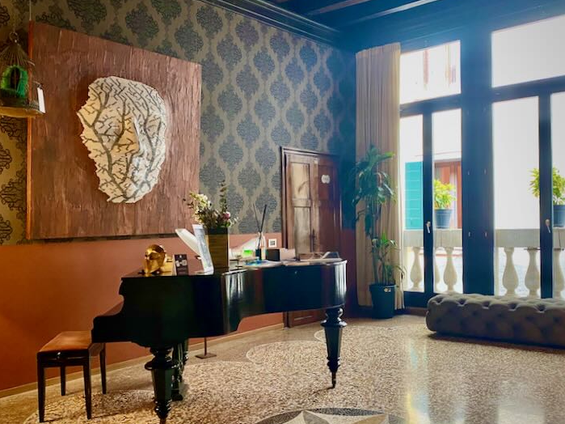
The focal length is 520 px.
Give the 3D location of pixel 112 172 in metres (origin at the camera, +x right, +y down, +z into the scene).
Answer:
(-1.40, -0.32, 4.25)

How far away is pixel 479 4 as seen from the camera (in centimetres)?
606

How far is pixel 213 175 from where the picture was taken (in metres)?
5.23

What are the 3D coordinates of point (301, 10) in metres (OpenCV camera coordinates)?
(0.23, -2.46, 6.36)

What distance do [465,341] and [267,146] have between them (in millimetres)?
2912

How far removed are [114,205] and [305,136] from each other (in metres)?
2.83

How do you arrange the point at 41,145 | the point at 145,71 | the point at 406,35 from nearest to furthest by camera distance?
1. the point at 41,145
2. the point at 145,71
3. the point at 406,35

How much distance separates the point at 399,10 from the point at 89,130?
4.19 metres

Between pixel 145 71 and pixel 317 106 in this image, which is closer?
pixel 145 71

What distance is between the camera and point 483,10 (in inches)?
238

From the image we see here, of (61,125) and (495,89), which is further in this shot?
(495,89)

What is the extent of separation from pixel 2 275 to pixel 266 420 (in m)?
2.13

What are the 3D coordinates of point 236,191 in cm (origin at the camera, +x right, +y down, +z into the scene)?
(-49, -22, 548)

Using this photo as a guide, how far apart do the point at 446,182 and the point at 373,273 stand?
5.11 ft

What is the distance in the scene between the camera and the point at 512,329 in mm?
4972

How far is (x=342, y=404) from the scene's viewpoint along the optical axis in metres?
3.36

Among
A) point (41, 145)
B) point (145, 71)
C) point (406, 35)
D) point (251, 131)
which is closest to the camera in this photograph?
point (41, 145)

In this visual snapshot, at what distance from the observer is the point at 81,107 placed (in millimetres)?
4106

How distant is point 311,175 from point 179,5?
100 inches

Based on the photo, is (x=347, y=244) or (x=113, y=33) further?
(x=347, y=244)

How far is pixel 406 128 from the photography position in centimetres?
690

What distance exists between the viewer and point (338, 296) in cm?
349

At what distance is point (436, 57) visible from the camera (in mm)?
6634
